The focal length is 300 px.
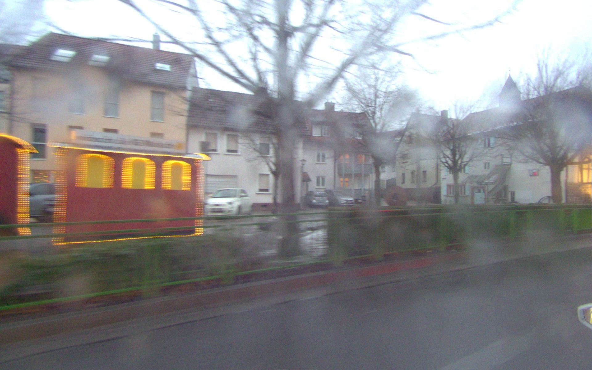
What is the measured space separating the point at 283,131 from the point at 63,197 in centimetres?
466

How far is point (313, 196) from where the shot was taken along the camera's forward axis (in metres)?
28.6

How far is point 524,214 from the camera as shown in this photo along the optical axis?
9009 mm

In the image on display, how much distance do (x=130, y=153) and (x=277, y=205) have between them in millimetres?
3664

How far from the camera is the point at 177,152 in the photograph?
319 inches

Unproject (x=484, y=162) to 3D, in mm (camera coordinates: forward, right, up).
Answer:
(30669, 18864, 2397)

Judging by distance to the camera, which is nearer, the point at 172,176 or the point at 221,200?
the point at 172,176

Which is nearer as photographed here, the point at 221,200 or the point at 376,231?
the point at 376,231

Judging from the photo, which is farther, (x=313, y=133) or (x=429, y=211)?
(x=313, y=133)

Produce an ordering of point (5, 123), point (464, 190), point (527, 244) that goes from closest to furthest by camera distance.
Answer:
point (527, 244) → point (5, 123) → point (464, 190)

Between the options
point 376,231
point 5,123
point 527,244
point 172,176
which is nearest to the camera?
point 376,231

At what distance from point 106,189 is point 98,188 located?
0.15m

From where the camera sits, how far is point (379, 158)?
2037 cm

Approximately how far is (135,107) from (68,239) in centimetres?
1778

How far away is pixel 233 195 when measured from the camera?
14.6 m

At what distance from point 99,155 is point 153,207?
60.8 inches

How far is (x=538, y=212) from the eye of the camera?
30.9 ft

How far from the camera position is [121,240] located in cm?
680

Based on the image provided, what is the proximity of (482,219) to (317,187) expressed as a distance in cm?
2658

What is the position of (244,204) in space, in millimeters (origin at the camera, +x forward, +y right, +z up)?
(15672, -2780, -850)

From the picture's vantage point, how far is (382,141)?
18814 mm

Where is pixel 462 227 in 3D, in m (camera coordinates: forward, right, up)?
(7.38, 4.01, -0.95)

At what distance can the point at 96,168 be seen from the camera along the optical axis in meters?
6.54
